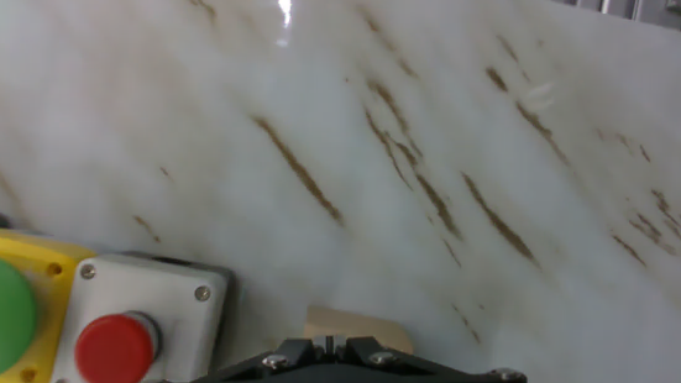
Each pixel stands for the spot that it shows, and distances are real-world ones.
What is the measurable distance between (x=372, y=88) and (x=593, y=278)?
0.19 meters

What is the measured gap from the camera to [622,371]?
359mm

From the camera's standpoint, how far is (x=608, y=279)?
36.1 centimetres

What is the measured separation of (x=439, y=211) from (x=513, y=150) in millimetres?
63

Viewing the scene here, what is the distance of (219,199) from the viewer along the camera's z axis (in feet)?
1.16

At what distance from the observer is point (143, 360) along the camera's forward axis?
25.2 cm

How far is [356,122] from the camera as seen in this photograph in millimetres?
359

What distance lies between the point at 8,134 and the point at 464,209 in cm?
29.0

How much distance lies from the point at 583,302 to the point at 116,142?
31.3cm

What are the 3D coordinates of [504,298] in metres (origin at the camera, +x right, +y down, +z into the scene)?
(0.105, 0.068, 0.357)

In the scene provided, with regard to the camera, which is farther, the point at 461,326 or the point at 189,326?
the point at 461,326

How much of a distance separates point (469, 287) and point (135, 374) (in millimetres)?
205

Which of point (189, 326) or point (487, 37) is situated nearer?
point (189, 326)

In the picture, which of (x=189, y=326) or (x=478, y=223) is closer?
(x=189, y=326)

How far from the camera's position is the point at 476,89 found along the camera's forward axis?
363 millimetres

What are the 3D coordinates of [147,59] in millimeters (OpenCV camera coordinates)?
(-122, -83, 354)

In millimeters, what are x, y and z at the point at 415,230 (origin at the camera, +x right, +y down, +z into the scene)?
(48, 25, 357)

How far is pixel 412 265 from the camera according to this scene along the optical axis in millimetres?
356

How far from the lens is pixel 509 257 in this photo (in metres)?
0.36

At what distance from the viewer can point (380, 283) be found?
0.35 meters

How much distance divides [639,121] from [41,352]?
1.234 ft
